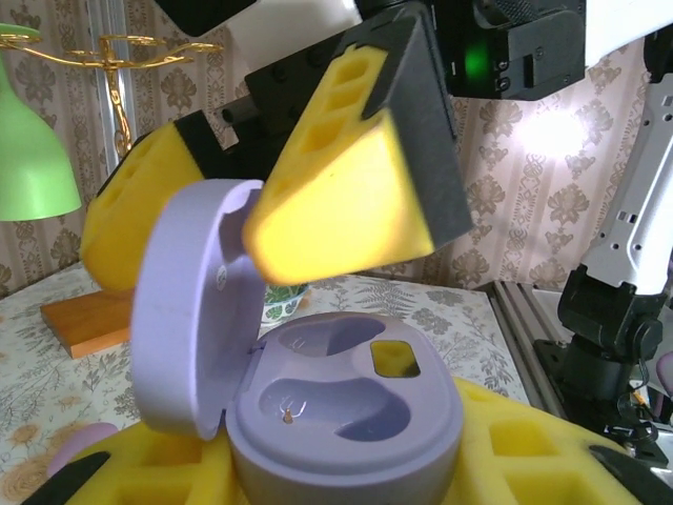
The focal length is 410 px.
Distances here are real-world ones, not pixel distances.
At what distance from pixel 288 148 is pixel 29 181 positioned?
1.334 ft

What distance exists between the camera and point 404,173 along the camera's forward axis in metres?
0.085

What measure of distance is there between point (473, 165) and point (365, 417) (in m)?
0.696

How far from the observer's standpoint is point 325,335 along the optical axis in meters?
0.089

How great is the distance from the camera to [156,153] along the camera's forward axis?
143 millimetres

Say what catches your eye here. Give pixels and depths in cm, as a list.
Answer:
- purple charging case (347, 416): 6.9 cm

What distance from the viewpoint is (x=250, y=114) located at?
6.65 inches

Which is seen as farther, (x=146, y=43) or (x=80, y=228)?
(x=80, y=228)

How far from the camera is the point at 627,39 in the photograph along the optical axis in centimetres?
26.6

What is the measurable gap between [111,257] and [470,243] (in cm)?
69.5

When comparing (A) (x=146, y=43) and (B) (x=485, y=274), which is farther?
(B) (x=485, y=274)

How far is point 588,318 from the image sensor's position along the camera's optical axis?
0.413m

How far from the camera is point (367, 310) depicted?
623mm

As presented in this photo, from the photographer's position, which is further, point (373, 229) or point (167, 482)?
point (373, 229)

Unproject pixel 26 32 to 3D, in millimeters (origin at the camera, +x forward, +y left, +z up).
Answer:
(359, 277, 195)

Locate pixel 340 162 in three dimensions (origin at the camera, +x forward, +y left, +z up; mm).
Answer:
(79, 0, 17)

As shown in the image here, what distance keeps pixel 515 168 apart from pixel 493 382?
38.2 cm

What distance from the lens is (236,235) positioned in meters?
0.075
